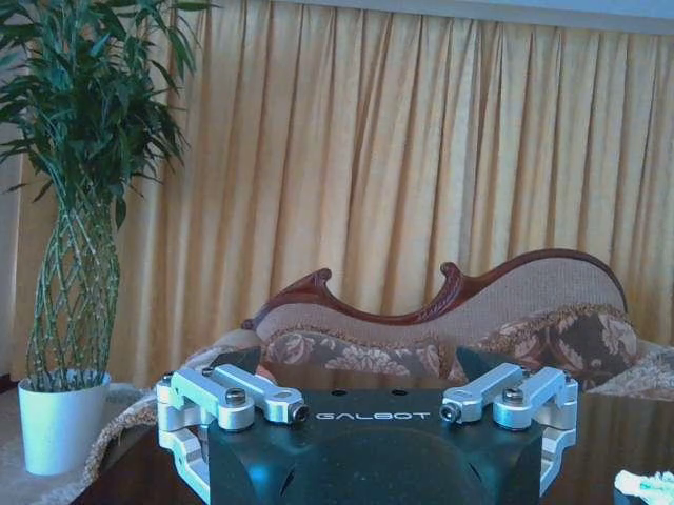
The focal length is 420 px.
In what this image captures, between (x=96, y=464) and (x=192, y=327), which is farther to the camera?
(x=192, y=327)

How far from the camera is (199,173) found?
2.37m

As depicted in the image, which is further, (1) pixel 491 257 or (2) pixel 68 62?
(1) pixel 491 257

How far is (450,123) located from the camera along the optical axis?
2.36 m

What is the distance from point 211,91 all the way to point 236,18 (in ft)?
1.45

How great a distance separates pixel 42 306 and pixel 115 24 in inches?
48.16

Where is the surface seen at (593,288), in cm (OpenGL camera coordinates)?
(110.6, -13.6, -179.6)

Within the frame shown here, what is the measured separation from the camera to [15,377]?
7.730ft

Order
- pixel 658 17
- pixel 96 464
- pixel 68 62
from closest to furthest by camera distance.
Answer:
pixel 96 464, pixel 68 62, pixel 658 17

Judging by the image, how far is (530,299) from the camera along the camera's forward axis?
178.0 cm

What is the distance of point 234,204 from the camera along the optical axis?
93.82 inches

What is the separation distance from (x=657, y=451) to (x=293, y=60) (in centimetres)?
240.6

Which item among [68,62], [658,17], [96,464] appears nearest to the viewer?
[96,464]

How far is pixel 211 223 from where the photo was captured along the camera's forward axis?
7.827ft

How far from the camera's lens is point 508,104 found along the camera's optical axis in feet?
7.79

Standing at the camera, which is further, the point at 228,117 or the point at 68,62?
the point at 228,117

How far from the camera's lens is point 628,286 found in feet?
7.89

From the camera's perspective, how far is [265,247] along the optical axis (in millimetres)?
2393

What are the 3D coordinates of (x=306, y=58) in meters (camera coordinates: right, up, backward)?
(-0.186, 1.142, -2.366)

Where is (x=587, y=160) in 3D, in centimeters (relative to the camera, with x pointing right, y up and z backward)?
(143.6, 56.5, -239.1)

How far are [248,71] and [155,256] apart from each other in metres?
1.19

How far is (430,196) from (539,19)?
1151 mm

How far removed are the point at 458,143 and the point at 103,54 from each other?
1.77m
